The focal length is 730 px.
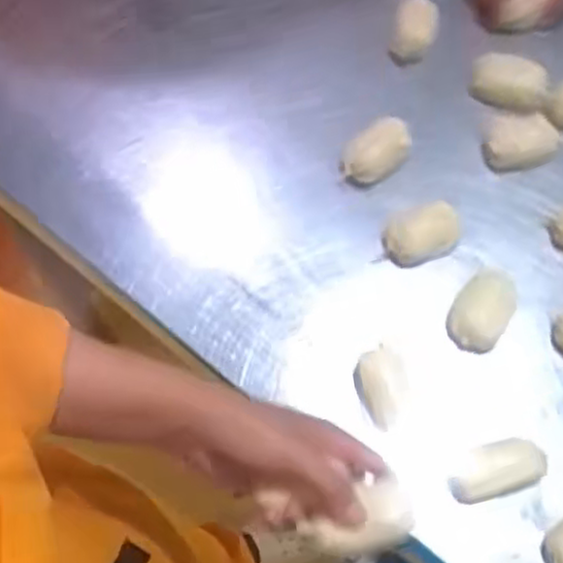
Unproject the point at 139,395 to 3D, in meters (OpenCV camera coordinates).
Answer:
(-0.084, 0.067, 0.427)

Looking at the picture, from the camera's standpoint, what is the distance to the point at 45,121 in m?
0.680

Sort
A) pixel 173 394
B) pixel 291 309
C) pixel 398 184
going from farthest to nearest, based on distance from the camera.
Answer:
pixel 291 309, pixel 398 184, pixel 173 394

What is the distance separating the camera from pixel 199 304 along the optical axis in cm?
73.8

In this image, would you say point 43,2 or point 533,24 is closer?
point 533,24

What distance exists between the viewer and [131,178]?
2.235ft

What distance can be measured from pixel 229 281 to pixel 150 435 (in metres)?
0.306

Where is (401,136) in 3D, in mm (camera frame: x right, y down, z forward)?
(102, -122, 643)

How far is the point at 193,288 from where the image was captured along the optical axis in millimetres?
730

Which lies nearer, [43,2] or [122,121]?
[122,121]

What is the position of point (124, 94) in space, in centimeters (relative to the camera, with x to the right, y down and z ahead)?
(-14.3, -16.8, 68.4)

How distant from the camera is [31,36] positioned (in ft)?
2.686

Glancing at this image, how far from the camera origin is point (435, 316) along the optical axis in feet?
2.295

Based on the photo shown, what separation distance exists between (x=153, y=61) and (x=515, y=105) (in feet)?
1.165

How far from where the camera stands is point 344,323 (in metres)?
0.741

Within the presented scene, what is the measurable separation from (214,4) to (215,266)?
11.15 inches

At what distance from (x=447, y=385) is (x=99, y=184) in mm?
381

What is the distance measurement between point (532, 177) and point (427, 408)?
9.36 inches

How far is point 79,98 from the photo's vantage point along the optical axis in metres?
0.677

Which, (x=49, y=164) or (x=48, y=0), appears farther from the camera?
(x=48, y=0)

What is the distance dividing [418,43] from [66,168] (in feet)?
1.145

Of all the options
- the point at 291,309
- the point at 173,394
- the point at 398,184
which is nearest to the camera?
the point at 173,394

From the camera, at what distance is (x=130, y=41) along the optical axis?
78.5 centimetres
